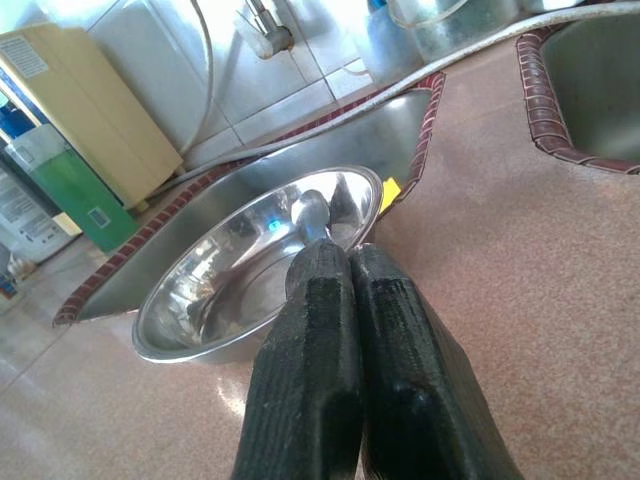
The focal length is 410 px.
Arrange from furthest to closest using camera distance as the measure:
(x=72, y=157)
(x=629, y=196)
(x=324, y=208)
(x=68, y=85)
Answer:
(x=68, y=85), (x=72, y=157), (x=324, y=208), (x=629, y=196)

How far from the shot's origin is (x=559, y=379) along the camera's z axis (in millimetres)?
106

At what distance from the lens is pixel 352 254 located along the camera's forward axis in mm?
97

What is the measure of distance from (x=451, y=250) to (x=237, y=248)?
0.150 metres

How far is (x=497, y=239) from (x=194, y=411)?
0.484ft

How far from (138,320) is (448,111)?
260 millimetres

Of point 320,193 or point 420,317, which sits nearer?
point 420,317

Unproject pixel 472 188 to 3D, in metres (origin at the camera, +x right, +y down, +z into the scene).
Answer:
(0.078, -0.023, 0.203)

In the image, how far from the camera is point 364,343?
67 mm

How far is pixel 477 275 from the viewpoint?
0.498 feet

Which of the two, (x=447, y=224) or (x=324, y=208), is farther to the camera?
(x=324, y=208)

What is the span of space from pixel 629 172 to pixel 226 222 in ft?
0.706

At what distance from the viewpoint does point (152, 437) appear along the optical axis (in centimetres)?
17.3

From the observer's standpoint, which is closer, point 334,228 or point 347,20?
point 334,228

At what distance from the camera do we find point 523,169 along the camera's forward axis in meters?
0.193

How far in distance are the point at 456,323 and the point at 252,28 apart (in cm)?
47.2

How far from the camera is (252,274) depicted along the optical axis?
0.262 metres

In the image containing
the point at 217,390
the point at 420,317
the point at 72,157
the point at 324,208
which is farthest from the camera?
the point at 72,157

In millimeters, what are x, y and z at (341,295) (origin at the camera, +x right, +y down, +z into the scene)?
(4, 11, 71)

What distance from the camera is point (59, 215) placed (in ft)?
2.271

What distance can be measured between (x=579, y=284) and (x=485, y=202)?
0.226ft

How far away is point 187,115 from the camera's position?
2.260 ft

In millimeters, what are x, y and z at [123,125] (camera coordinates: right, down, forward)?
(-307, -172, 631)
